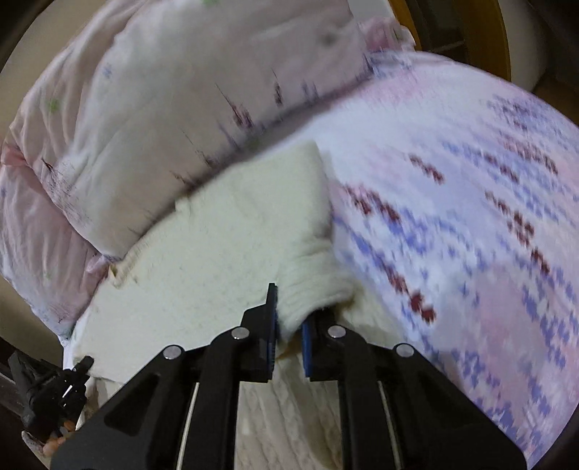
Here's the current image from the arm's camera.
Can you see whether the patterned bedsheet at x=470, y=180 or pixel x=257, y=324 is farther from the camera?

the patterned bedsheet at x=470, y=180

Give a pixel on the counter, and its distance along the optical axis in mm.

not in this picture

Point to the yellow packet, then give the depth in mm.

not in frame

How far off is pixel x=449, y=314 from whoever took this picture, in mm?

84 mm

